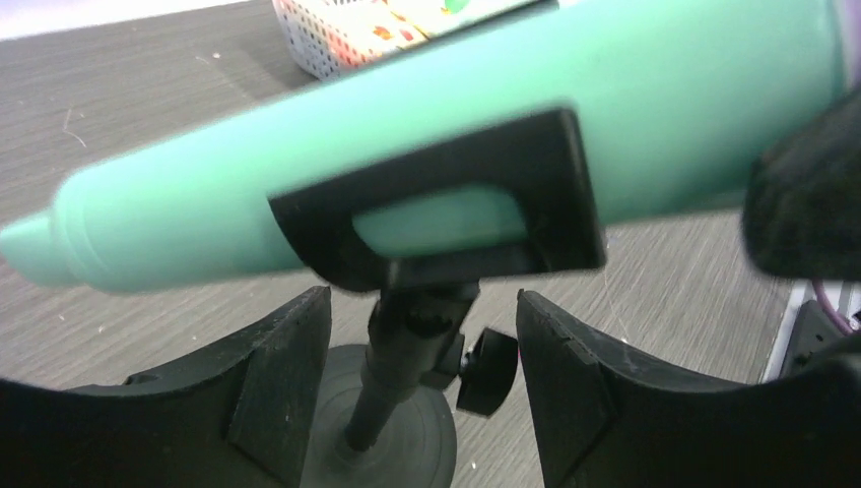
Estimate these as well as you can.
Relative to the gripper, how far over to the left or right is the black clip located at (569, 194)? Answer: right: 1.9 cm
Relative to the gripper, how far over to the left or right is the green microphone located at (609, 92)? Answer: right: 2.3 cm
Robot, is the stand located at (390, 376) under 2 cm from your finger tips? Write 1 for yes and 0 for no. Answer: 0
